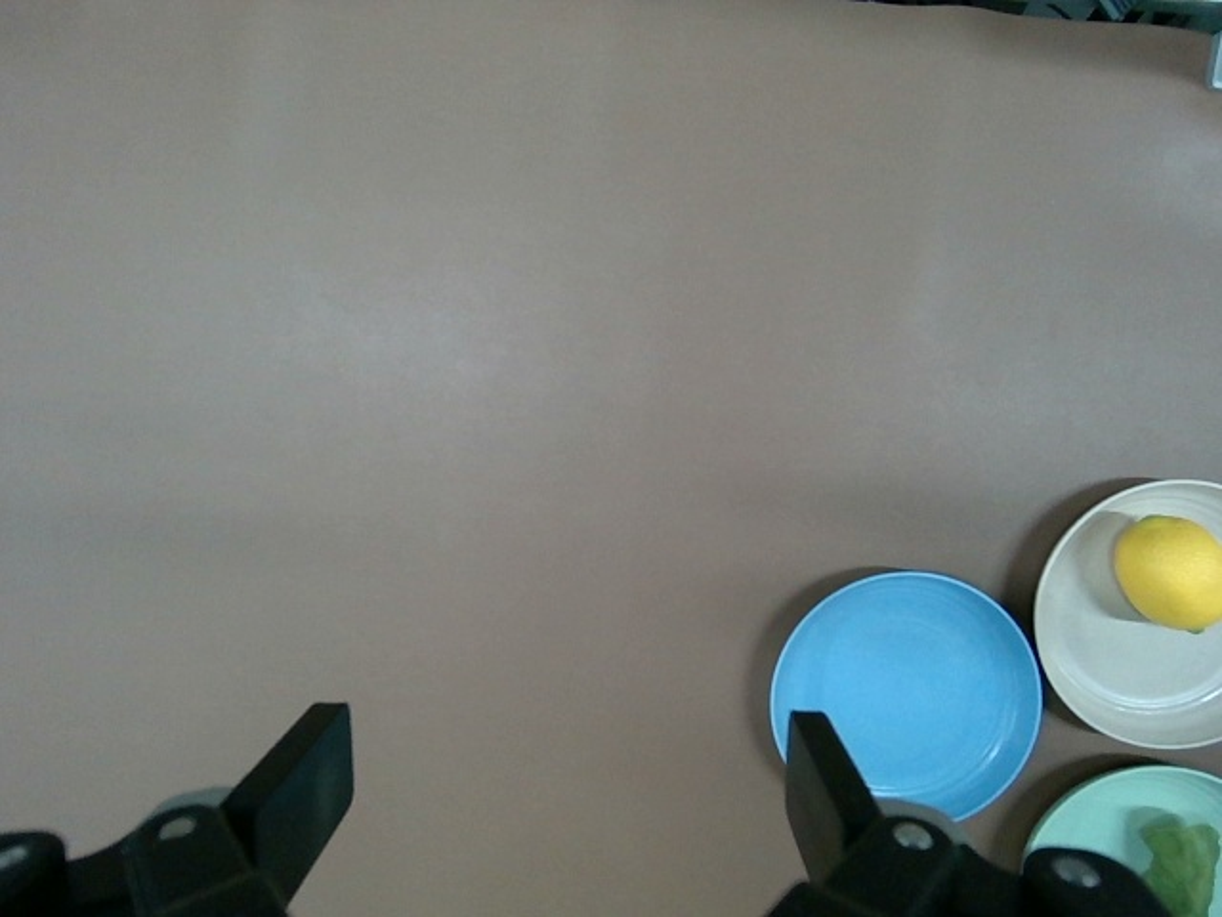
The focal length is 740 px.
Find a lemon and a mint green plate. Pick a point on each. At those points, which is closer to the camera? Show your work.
Lemon: at (1165, 558), depth: about 49.1 cm
Mint green plate: at (1100, 816), depth: about 55.1 cm
Compare the depths: 49.1 < 55.1
Closer to the camera: lemon
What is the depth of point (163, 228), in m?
0.569
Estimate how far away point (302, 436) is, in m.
0.575
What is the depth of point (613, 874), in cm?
58.5
